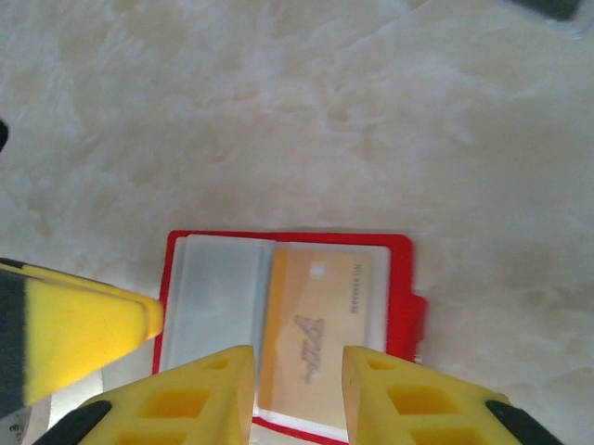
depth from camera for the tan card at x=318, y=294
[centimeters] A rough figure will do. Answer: 19 centimeters
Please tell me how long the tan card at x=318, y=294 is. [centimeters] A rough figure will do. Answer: 8 centimeters
